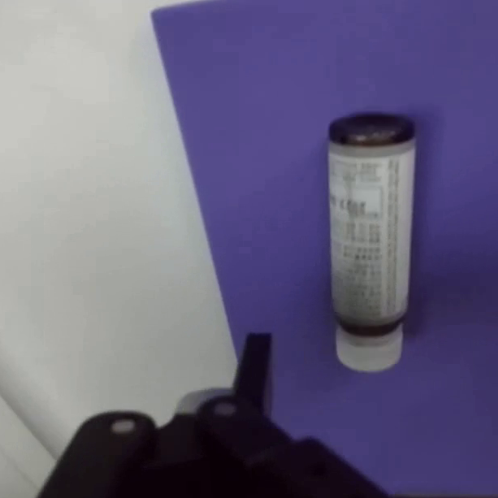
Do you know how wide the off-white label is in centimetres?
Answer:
I'd put it at 2.3 cm.
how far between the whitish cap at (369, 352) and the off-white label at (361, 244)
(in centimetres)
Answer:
My estimate is 3.9 cm.
